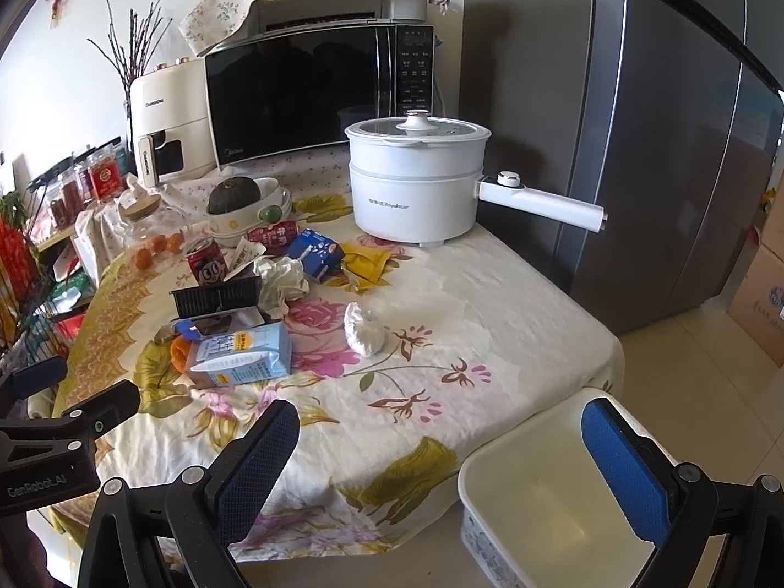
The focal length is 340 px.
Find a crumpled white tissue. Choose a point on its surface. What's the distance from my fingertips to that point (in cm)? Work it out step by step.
Where the fingertips would meet: pixel (444, 398), depth ≈ 12.9 cm
Crumpled white tissue: pixel (363, 332), depth ≈ 33.3 cm
Forward = object depth - fingertip depth = 33.3 - 12.9 = 20.4 cm
Right of the fingertips ≈ -8.0 cm
Down from the fingertips ≈ -0.9 cm
Distance = sqrt(forward^2 + right^2 + down^2) = sqrt(20.4^2 + (-8.0)^2 + (-0.9)^2) = 21.9 cm
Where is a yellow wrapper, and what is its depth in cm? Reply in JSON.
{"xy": [366, 262], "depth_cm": 46.6}
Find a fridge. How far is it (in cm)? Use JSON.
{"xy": [677, 139], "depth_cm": 44.9}
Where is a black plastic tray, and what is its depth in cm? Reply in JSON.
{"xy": [214, 298], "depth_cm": 31.2}
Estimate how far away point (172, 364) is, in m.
0.316
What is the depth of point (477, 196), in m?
0.511
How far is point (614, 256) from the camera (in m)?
0.579
